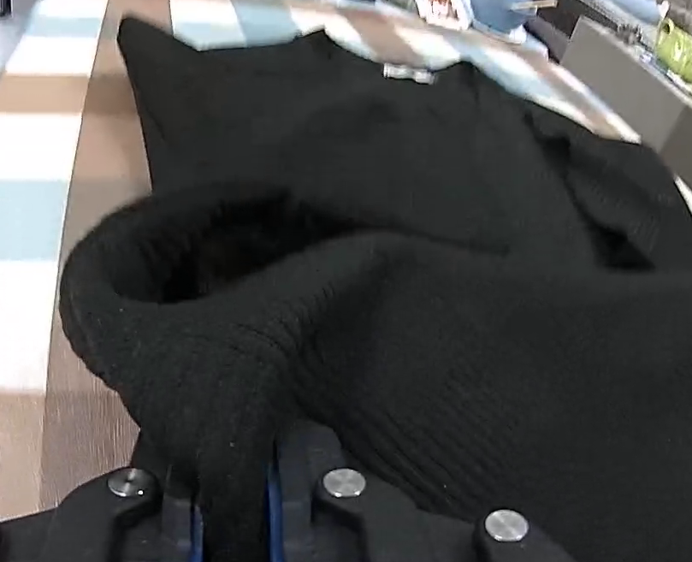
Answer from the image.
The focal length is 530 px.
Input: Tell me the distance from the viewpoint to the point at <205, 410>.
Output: Around 88 mm
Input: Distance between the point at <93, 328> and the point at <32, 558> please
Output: Around 54 mm
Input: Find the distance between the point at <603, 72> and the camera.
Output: Around 938 mm
